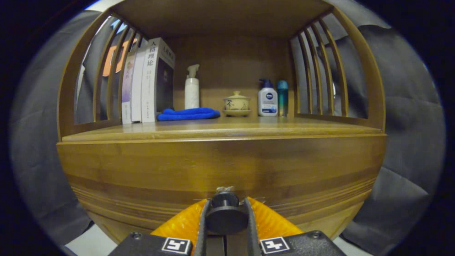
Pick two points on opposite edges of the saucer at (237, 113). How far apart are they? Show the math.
Real size ~ 7.1 cm
Edge pixels: (224, 113), (249, 113)
Size in the image = 249 - 224 = 25 px
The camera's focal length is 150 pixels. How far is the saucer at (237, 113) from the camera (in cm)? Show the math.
Distance = focal length * real size / size in the image = 150 * 7.1 / 25 = 42.6 cm
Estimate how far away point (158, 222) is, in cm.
13.8
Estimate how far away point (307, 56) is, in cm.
31.9
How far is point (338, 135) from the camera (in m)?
0.131
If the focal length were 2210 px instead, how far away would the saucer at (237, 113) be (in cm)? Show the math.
Distance = focal length * real size / size in the image = 2210 * 7.1 / 25 = 627.6 cm
